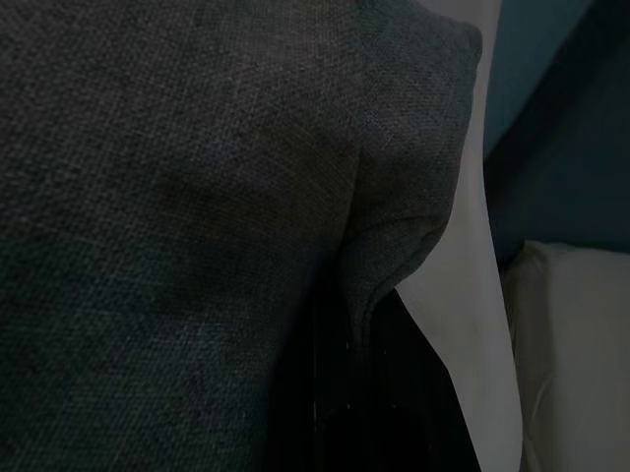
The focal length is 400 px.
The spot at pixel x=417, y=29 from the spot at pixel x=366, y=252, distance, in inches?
~1.7 inches

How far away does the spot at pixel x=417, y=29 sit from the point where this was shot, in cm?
~7.6 centimeters

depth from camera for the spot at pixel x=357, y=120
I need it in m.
~0.068 meters

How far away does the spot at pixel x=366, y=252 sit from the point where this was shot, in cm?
~7.8 centimeters

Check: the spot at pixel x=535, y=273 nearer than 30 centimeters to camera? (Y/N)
N

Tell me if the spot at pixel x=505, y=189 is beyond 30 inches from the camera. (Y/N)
N

